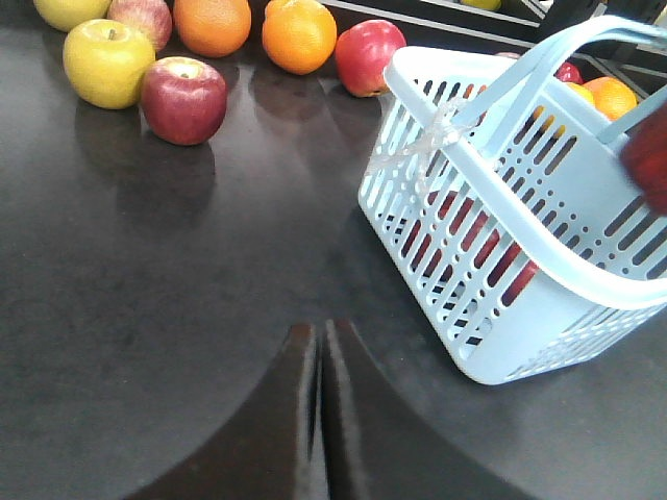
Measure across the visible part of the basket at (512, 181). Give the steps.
Physical span ≈ 23.1 cm
Opposite edges: (512, 59), (512, 380)
Span in the image = 380 - 59 = 321 px
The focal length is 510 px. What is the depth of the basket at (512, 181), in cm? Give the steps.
Depth = focal length · physical span / span in the image = 510 · 23.1 / 321 = 36.7 cm
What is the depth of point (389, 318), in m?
0.43
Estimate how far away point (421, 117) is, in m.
0.38
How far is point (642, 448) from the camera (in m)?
0.41
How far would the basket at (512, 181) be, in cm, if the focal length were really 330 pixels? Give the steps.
Depth = focal length · physical span / span in the image = 330 · 23.1 / 321 = 23.7 cm
